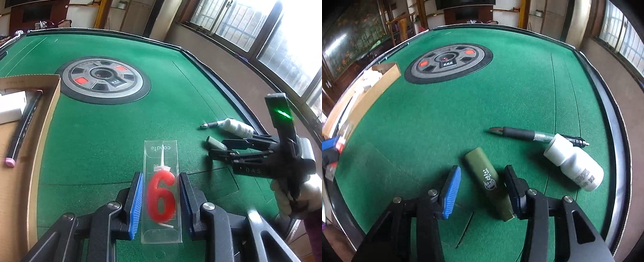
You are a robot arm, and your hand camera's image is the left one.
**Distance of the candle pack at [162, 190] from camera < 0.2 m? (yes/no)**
yes

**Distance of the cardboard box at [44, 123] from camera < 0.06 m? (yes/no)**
no

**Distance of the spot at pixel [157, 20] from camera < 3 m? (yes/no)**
yes

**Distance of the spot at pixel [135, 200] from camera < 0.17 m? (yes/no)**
yes

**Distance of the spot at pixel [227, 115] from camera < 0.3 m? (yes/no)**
no

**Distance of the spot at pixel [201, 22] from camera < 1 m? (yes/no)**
no

